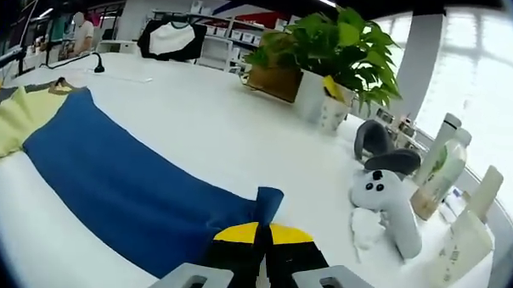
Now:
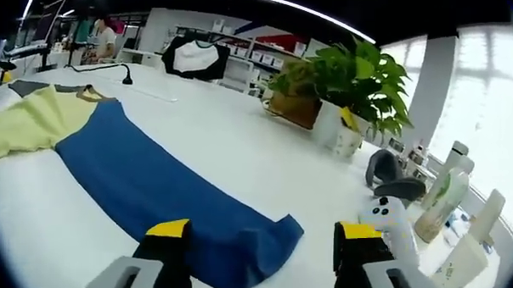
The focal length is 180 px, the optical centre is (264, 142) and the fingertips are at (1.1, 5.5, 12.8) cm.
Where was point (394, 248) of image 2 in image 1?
[393, 229]
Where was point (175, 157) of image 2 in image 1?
[141, 142]
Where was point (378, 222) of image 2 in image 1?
[372, 199]
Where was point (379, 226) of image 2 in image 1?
[374, 204]
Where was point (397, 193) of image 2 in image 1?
[388, 167]
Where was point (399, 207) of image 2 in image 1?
[395, 182]
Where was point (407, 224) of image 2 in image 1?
[405, 200]
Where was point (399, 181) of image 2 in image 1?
[391, 153]
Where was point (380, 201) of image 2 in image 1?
[373, 175]
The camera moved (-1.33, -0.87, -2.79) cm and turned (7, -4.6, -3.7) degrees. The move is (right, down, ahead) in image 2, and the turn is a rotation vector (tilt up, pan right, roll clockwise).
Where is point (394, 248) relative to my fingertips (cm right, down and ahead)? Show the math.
Match in image 1: (393, 229)
Lens distortion: too large to triangulate
Depth ≈ 14.5 cm
Right of the camera ≈ 15.8 cm
Down from the camera ≈ 12.9 cm
From the fingertips = (right, down, depth) - fingertips = (15.8, 12.9, 14.5) - (1.1, 5.5, 12.8) = (14.7, 7.4, 1.7) cm
Would closing now pinch that exact spot? no
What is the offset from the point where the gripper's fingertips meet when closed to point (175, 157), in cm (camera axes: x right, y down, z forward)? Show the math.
Match in image 1: (141, 142)
Lens distortion: too large to triangulate
Depth ≈ 20.6 cm
Right of the camera ≈ -11.2 cm
Down from the camera ≈ 1.9 cm
From the fingertips = (right, down, depth) - fingertips = (-11.2, 1.9, 20.6) - (1.1, 5.5, 12.8) = (-12.3, -3.6, 7.8) cm
Would closing now pinch that exact spot? no
